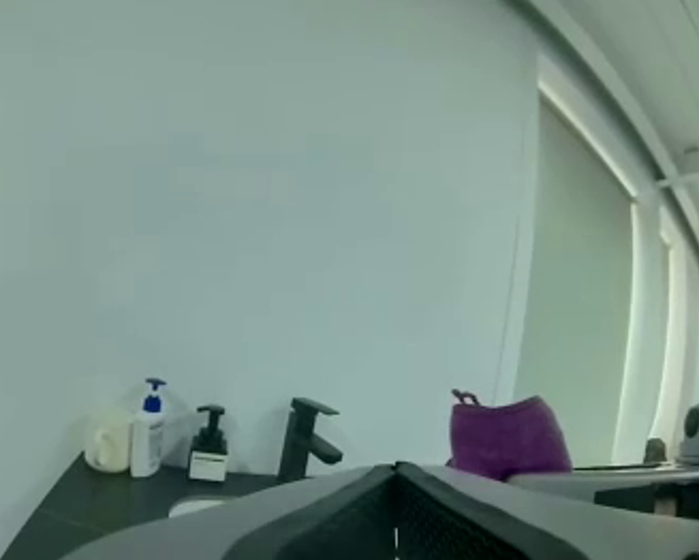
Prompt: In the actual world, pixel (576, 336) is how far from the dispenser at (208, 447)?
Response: about 1.73 meters

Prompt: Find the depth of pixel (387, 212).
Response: about 0.85 meters

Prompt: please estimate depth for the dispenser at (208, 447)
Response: about 0.60 meters

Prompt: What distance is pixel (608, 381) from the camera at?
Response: about 1.65 meters

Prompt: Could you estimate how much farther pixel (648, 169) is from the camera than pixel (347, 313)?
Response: about 1.06 meters

